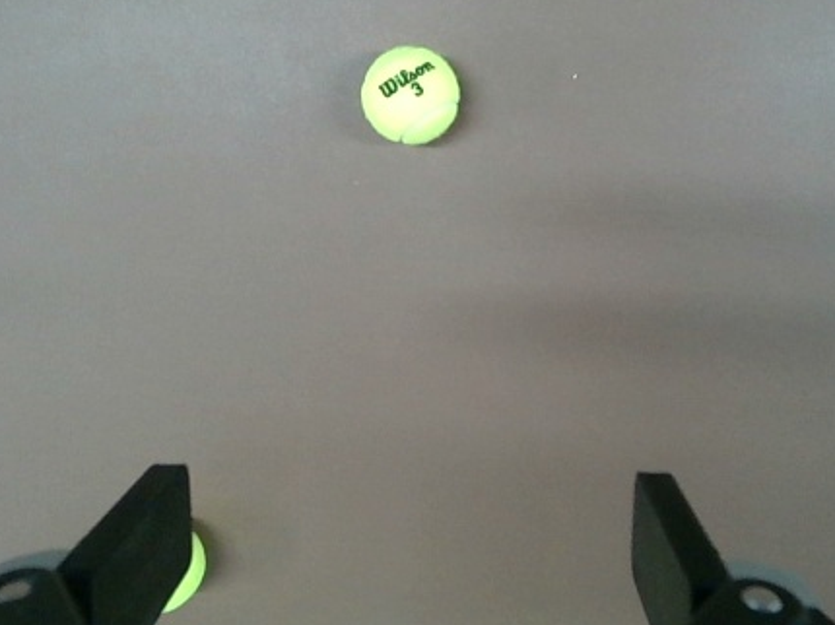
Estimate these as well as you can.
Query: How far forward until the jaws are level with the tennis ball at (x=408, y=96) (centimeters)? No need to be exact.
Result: 35
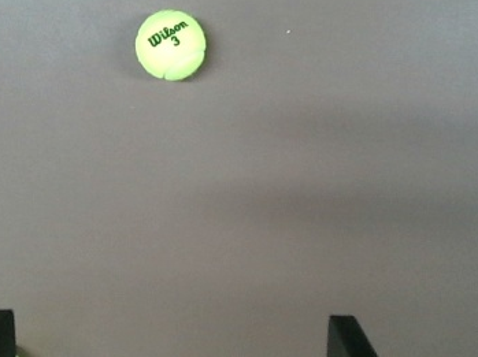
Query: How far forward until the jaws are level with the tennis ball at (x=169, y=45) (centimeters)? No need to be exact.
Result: 35
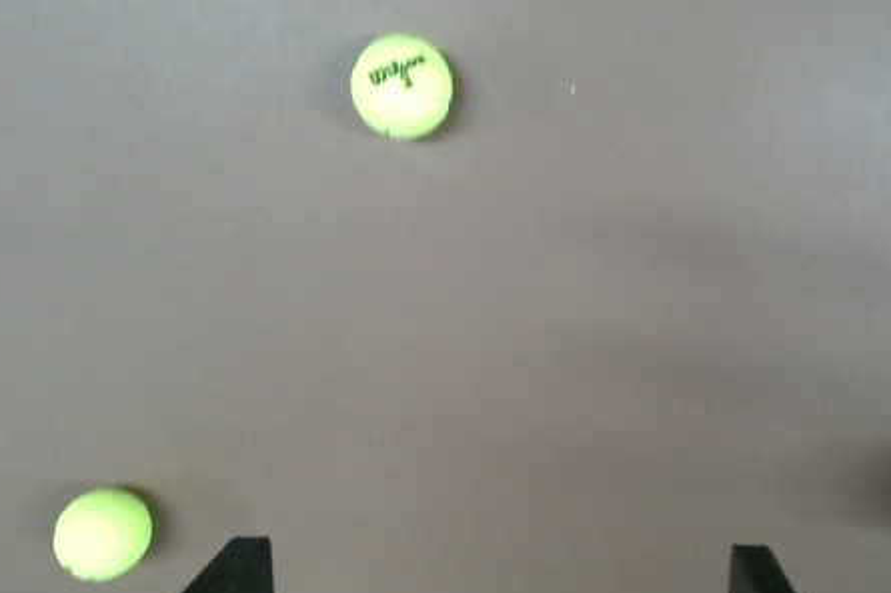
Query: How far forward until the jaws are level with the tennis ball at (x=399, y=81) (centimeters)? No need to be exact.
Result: 36
